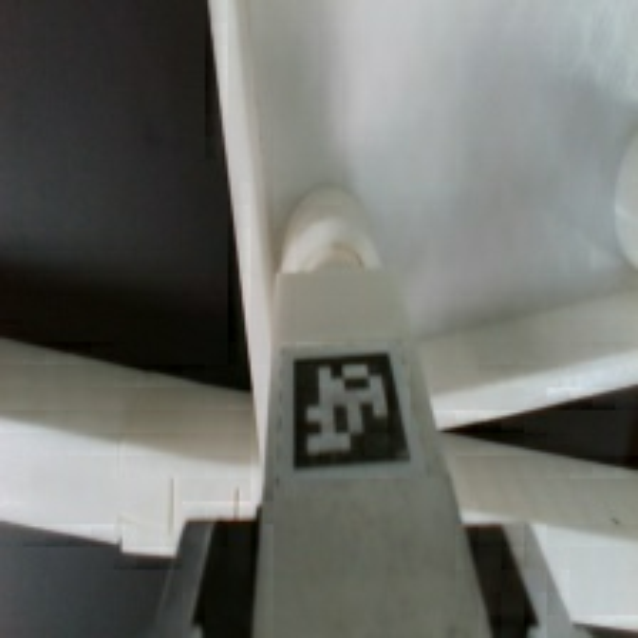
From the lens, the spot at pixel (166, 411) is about 14.7 centimetres away.
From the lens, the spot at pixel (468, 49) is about 14.1 centimetres away.
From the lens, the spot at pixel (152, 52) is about 14.0 centimetres away.
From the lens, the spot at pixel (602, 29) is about 14.2 centimetres away.
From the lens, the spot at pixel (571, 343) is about 15.4 centimetres away.
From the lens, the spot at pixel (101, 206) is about 14.9 centimetres away.
